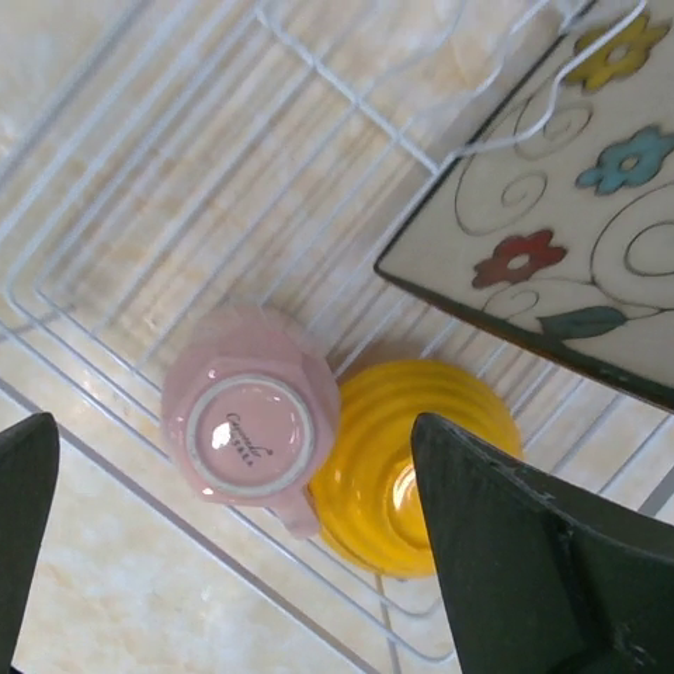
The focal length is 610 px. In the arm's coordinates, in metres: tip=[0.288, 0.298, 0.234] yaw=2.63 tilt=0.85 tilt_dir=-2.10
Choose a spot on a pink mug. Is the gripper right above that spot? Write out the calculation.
Pink mug: at (246, 421)
Spot straight below the gripper: (234, 391)
Gap right in the image ≈ 0.004 m
Gap up in the image ≈ -0.011 m
Image right, in the arm's axes = (cos(yaw), sin(yaw)) = (cos(2.63), sin(2.63)) = (-0.872, 0.490)
Image up, in the arm's axes = (-sin(yaw), cos(yaw)) = (-0.490, -0.872)
Move = gap right · image right + gap up · image up = 0.004 · (-0.872, 0.490) + (-0.011) · (-0.490, -0.872) = (0.002, 0.012) m
Target = tip + move = (0.288, 0.298) + (0.002, 0.012) = (0.290, 0.310) m
Distance to move = √(0.002² + 0.012²) = 0.012 m
Lined up (within 0.02 m)? 0.012 < 0.02, so yes
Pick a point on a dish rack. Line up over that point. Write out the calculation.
Dish rack: at (77, 239)
Spot straight below the gripper: (234, 391)
Gap right in the image ≈ -0.091 m
Gap up in the image ≈ 0.075 m
Image right, in the arm's axes = (cos(yaw), sin(yaw)) = (cos(2.63), sin(2.63)) = (-0.872, 0.490)
Image up, in the arm's axes = (-sin(yaw), cos(yaw)) = (-0.490, -0.872)
Move = gap right · image right + gap up · image up = -0.091 · (-0.872, 0.490) + 0.075 · (-0.490, -0.872) = (0.043, -0.110) m
Target = tip + move = (0.288, 0.298) + (0.043, -0.110) = (0.331, 0.188) m
Distance to move = √(0.043² + (-0.110)²) = 0.118 m
Lined up before moving (within 0.02 m)? 0.118 ≥ 0.02, so no
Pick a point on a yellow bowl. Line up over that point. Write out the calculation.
Yellow bowl: at (375, 457)
Spot straight below the gripper: (234, 391)
Gap right in the image ≈ 0.070 m
Gap up in the image ≈ -0.040 m
Image right, in the arm's axes = (cos(yaw), sin(yaw)) = (cos(2.63), sin(2.63)) = (-0.872, 0.490)
Image up, in the arm's axes = (-sin(yaw), cos(yaw)) = (-0.490, -0.872)
Move = gap right · image right + gap up · image up = 0.070 · (-0.872, 0.490) + (-0.040) · (-0.490, -0.872) = (-0.041, 0.069) m
Target = tip + move = (0.288, 0.298) + (-0.041, 0.069) = (0.247, 0.367) m
Distance to move = √((-0.041)² + 0.069²) = 0.080 m
Lined up before moving (within 0.02 m)? 0.080 ≥ 0.02, so no
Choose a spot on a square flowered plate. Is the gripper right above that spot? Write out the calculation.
Square flowered plate: at (667, 211)
Spot straight below the gripper: (234, 391)
Gap right in the image ≈ 0.155 m
Gap up in the image ≈ 0.067 m
Image right, in the arm's axes = (cos(yaw), sin(yaw)) = (cos(2.63), sin(2.63)) = (-0.872, 0.490)
Image up, in the arm's axes = (-sin(yaw), cos(yaw)) = (-0.490, -0.872)
Move = gap right · image right + gap up · image up = 0.155 · (-0.872, 0.490) + 0.067 · (-0.490, -0.872) = (-0.168, 0.018) m
Target = tip + move = (0.288, 0.298) + (-0.168, 0.018) = (0.120, 0.316) m
Distance to move = √((-0.168)² + 0.018²) = 0.169 m
Lined up (within 0.02 m)? 0.169 ≥ 0.02, so no
